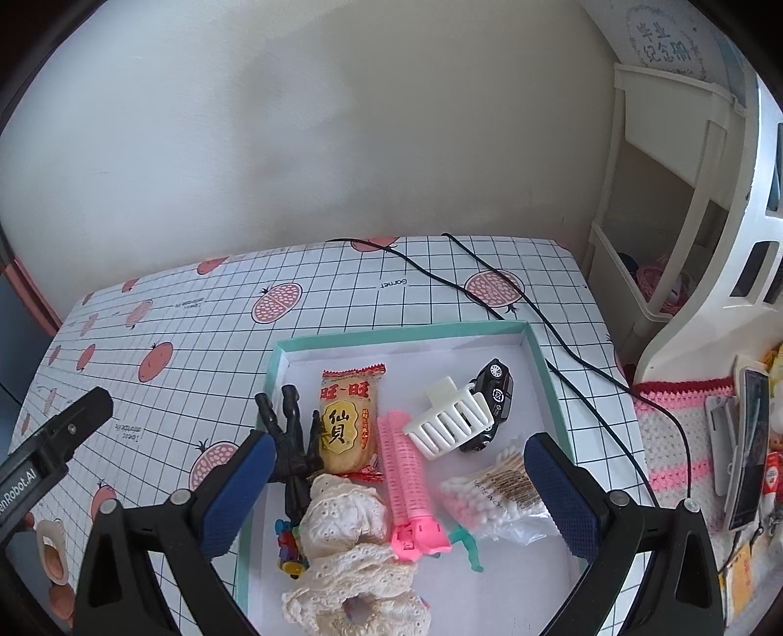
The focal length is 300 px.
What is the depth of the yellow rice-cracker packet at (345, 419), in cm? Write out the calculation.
Real size ≈ 4.1 cm
Opposite edges: (320, 419), (376, 421)
Size in pixels = √((376 − 320)² + (421 − 419)²) = 56 px
Depth = focal length × real size / size in pixels = 300 × 4.1 / 56 = 22.0 cm
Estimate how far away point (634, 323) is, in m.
0.29
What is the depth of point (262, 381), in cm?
27.6
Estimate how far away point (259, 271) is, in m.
0.40
